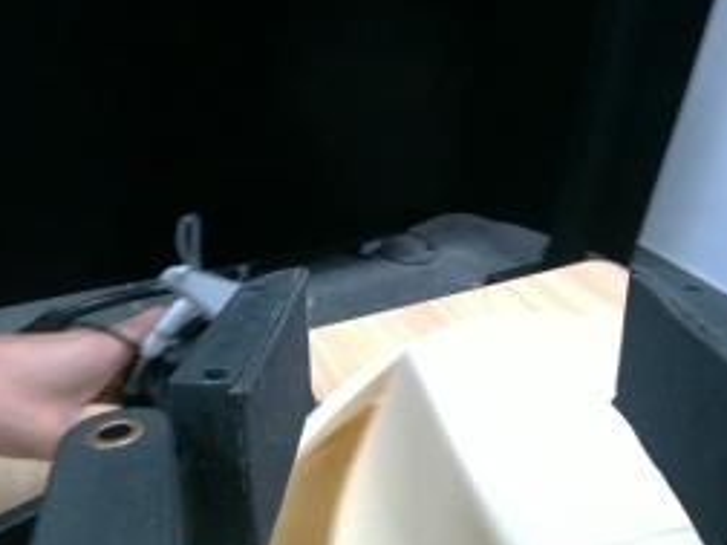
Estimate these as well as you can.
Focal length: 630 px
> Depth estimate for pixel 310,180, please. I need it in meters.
roughly 1.475 m
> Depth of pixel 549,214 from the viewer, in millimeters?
roughly 1689 mm
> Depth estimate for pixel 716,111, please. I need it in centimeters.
roughly 150.5 cm
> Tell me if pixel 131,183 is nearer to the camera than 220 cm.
yes
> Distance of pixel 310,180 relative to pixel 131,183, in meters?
roughly 0.388 m
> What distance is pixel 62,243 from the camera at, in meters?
roughly 1.290 m
